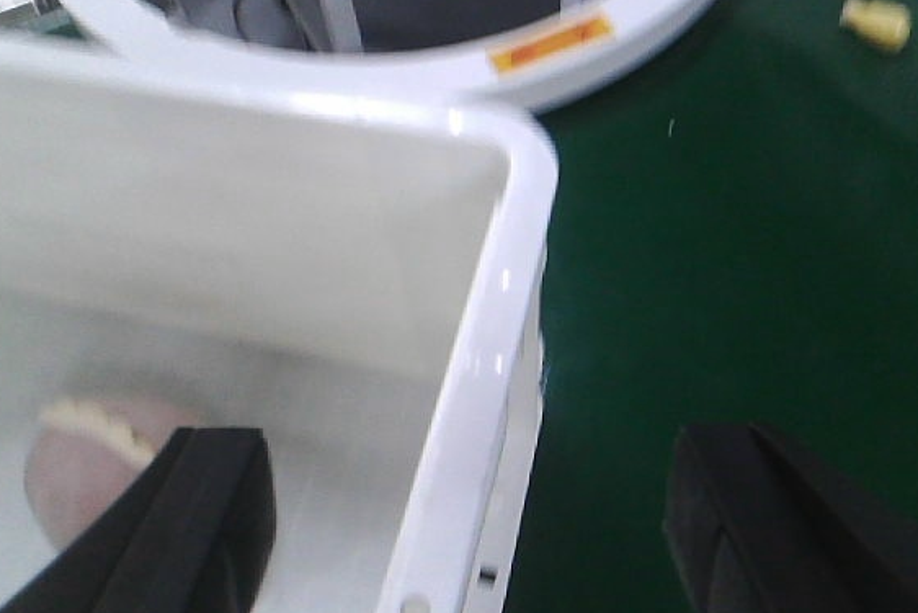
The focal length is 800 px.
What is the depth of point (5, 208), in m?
0.369
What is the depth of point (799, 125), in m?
0.547
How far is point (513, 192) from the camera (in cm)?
23.6
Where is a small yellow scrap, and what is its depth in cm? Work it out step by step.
Pixel: (876, 22)
Endpoints: (842, 11), (910, 34)
Apparent span = sqrt((910 - 842)**2 + (34 - 11)**2) = 72 px
True span ~ 5.0 cm
Distance = focal length * true span / apparent span = 800 * 5.0 / 72 = 55.6 cm
